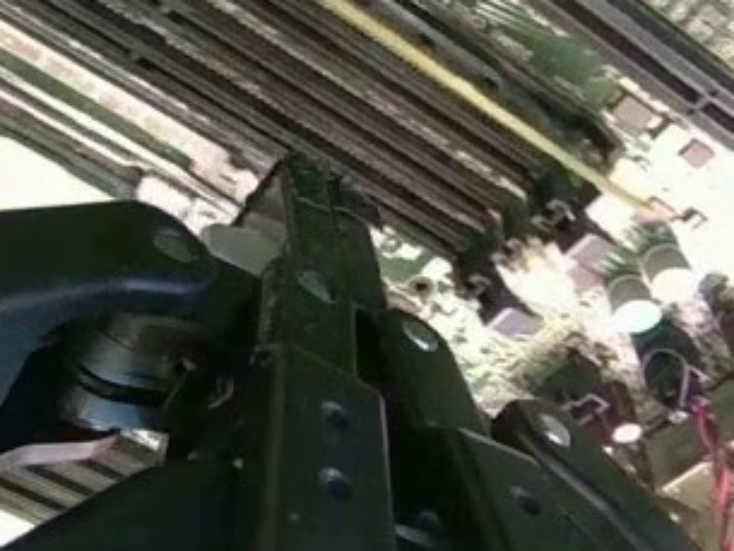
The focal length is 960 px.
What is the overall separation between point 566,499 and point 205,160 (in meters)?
0.09

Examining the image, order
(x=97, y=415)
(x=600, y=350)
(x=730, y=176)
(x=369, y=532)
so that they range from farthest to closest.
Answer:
(x=600, y=350) > (x=730, y=176) > (x=97, y=415) > (x=369, y=532)

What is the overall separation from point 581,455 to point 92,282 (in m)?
0.06

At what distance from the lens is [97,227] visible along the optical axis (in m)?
0.10

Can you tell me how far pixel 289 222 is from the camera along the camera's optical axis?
0.444ft

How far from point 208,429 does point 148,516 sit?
2.7 centimetres

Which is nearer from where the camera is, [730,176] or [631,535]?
[631,535]

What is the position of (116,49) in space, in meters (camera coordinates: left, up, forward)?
(0.042, 0.038, 0.158)

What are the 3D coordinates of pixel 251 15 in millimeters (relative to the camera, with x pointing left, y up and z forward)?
(19, 43, 157)

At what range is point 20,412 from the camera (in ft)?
0.33

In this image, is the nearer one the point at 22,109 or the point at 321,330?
the point at 321,330

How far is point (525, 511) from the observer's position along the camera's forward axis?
9.5cm

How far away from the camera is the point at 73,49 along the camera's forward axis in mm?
158

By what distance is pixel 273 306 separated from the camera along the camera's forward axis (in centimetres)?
11.0

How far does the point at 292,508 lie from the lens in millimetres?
76

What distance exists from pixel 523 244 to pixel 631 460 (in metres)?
0.07

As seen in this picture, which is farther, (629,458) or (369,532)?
(629,458)

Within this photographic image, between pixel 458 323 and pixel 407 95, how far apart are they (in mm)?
56

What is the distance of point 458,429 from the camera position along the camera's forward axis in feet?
0.36

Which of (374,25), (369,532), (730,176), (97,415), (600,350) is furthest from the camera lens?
(600,350)

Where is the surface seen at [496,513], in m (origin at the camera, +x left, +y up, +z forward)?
(-0.012, -0.022, 0.089)

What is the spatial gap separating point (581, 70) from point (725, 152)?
0.105ft

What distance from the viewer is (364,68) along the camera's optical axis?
0.528ft
